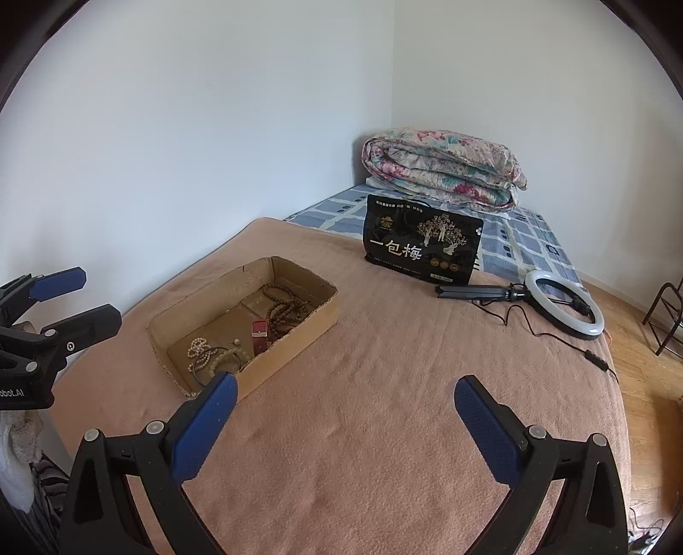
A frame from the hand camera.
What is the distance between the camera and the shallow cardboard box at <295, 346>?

0.346 meters

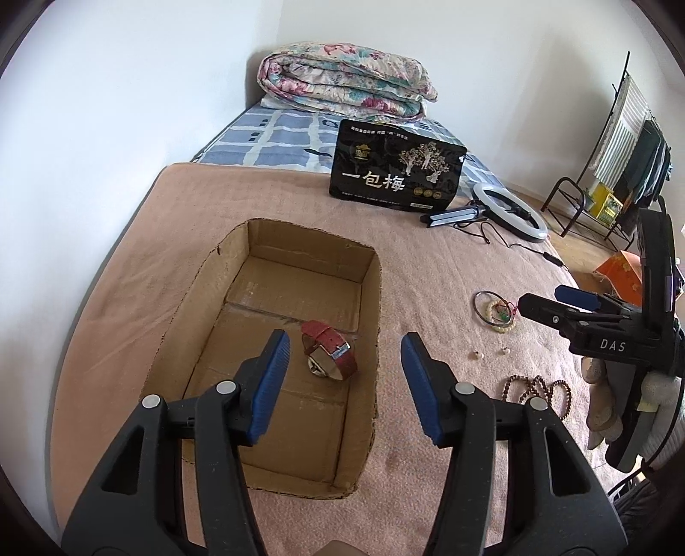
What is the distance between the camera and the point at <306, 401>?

0.225 meters

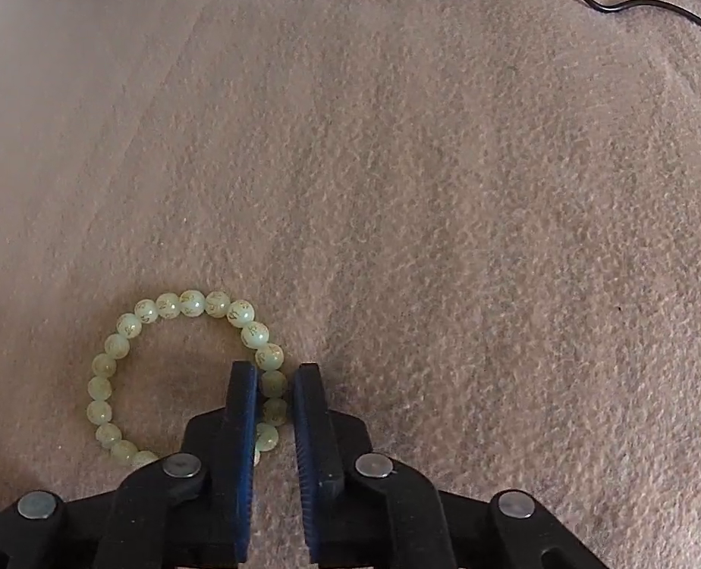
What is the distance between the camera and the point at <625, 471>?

0.106 meters

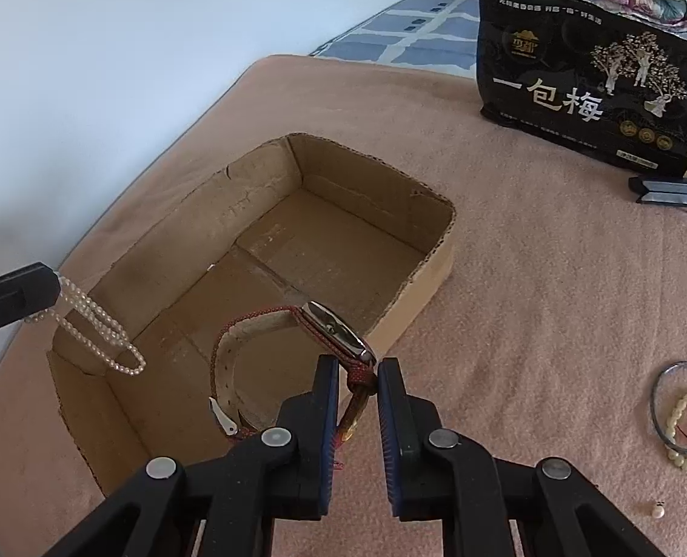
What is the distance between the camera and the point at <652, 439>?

0.160 meters

